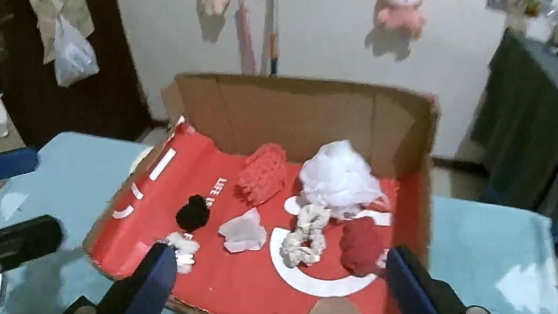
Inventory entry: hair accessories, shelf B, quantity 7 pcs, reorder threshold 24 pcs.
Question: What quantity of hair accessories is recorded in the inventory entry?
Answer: 7 pcs

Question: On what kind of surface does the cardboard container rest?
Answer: A table with a light blue covering

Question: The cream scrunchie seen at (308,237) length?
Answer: 7.3cm

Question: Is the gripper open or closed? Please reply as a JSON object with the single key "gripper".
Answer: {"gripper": "open"}

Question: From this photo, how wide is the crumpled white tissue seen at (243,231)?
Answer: 4.8cm

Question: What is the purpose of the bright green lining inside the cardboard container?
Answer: The lining inside the cardboard container is red, not green, and its purpose is not evident from the photo.

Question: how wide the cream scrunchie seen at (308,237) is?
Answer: 4.1cm

